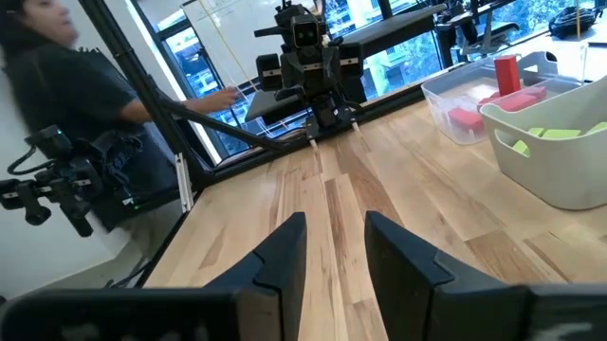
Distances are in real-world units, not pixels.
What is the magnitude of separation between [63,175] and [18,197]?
0.11m

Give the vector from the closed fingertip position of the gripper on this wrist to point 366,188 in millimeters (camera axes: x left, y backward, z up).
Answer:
(-78, -366, -7)

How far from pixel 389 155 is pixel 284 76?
23.5 cm

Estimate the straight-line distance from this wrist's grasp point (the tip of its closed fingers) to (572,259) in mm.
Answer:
253

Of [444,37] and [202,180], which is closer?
[202,180]

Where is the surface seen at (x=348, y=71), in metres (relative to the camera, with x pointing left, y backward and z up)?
(-0.073, -0.572, 0.186)

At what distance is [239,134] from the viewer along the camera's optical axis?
2.479 feet

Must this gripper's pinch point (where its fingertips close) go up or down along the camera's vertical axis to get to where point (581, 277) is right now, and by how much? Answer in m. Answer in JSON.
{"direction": "down", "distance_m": 0.062}

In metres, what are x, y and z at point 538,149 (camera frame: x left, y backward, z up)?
(-0.208, -0.276, 0.020)

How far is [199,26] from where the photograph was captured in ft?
10.64

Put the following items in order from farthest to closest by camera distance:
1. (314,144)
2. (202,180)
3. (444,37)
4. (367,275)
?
(444,37), (202,180), (314,144), (367,275)

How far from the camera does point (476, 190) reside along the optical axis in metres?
0.37

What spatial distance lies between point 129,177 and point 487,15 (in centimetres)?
261.7

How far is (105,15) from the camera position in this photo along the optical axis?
0.64 meters

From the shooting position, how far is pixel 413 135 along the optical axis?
0.57 meters

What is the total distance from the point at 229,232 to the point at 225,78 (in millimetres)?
3251

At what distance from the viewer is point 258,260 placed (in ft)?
0.23

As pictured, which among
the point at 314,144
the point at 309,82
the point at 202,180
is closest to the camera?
the point at 309,82

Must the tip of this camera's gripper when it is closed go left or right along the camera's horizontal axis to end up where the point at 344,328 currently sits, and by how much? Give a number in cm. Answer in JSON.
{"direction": "right", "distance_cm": 2.2}

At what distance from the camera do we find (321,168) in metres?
0.62

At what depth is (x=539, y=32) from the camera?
3391 mm

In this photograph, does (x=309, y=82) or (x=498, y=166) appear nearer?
(x=498, y=166)

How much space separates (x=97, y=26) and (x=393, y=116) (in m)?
0.67

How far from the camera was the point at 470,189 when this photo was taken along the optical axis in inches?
14.75

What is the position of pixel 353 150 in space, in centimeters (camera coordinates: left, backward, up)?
(-9.0, -62.8, 4.4)

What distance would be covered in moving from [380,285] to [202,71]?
3810mm

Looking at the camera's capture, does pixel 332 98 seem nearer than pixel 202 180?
Yes
